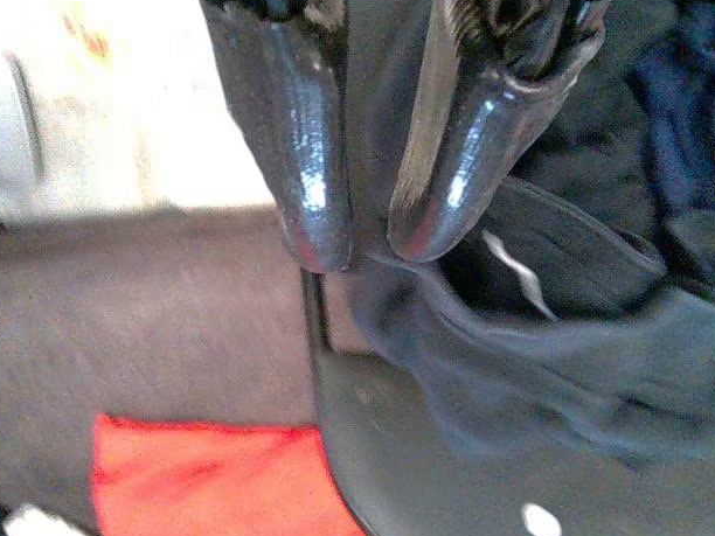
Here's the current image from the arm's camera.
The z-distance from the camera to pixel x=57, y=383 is 569 millimetres.
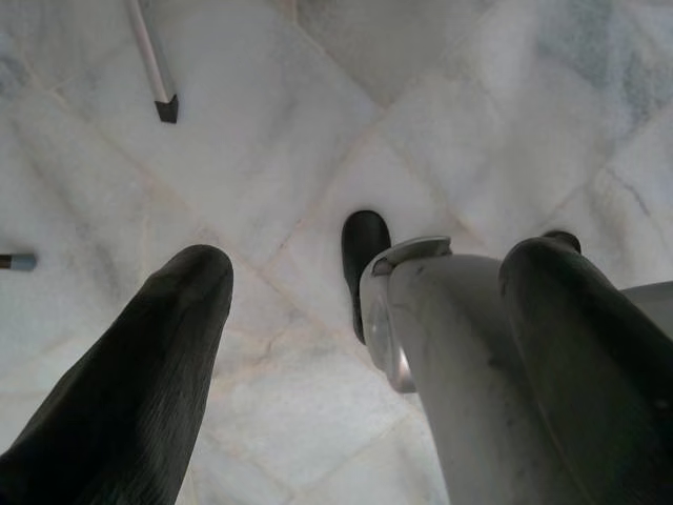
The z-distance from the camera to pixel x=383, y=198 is 584 millimetres.
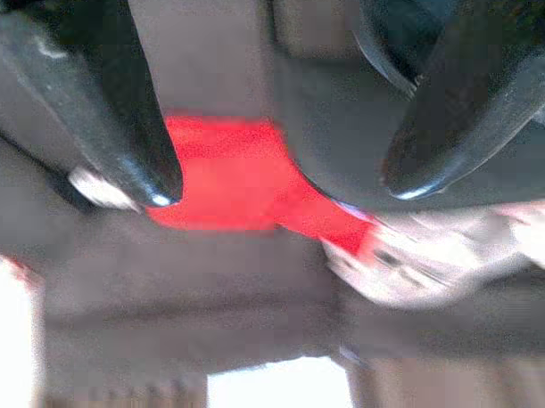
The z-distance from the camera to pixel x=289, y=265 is 902 millimetres.
